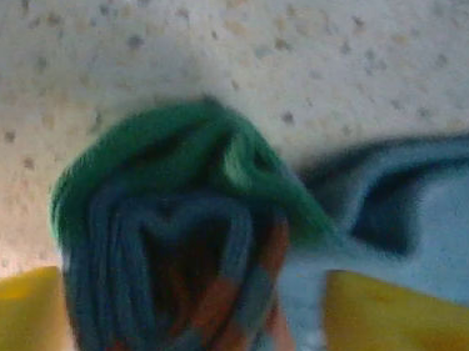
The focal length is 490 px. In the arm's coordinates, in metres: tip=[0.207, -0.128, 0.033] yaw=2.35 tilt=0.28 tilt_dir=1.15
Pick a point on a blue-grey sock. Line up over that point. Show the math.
Blue-grey sock: pixel (161, 231)
Going straight down, the gripper lands at: (192, 295)
Offset right in the picture ~ -0.005 m
Offset up in the picture ~ 0.009 m
Picture right, in the arm's axes = (cos(yaw), sin(yaw)) = (cos(2.35), sin(2.35)) = (-0.703, 0.711)
Picture up, in the arm's axes = (-sin(yaw), cos(yaw)) = (-0.711, -0.703)
Move = offset right * picture right + offset up * picture up = -0.005 * (-0.703, 0.711) + 0.009 * (-0.711, -0.703) = (-0.003, -0.010) m
Goal = tip + move = (0.207, -0.128) + (-0.003, -0.010) = (0.204, -0.138) m
Length of the move = sqrt((-0.003)**2 + (-0.010)**2) = 0.010 m
Lined up to begin with (within 0.02 m)? 0.010 < 0.02, so yes
